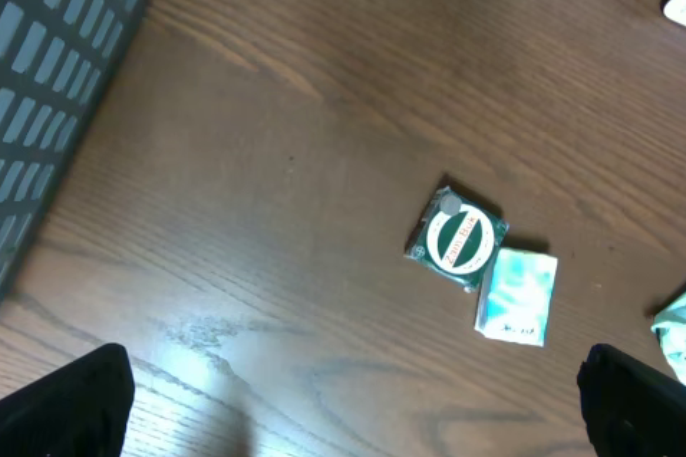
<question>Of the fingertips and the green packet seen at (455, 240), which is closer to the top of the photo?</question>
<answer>the green packet seen at (455, 240)</answer>
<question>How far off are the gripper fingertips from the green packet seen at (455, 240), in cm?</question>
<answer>about 29.4 cm</answer>
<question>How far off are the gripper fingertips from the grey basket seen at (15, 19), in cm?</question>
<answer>about 22.9 cm</answer>
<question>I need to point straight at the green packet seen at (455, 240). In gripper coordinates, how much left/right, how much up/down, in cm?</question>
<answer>right 8.3 cm, down 11.7 cm</answer>
